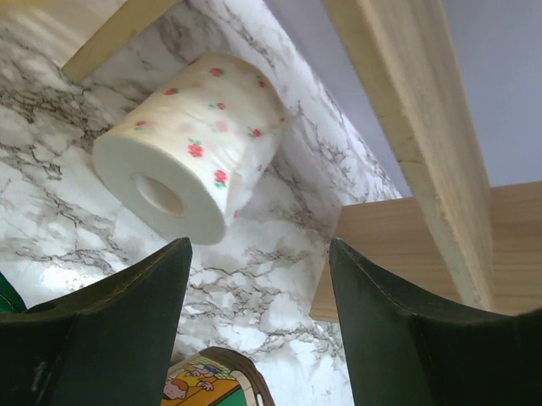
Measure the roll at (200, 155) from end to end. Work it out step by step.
Real size ≈ 15.0 cm
Endpoints: (132, 211), (276, 93)
Size in pixels = √((276 - 132)² + (211 - 93)²) = 186 px
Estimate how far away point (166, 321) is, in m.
0.118
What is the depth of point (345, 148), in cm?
58.9
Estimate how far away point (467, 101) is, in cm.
33.9
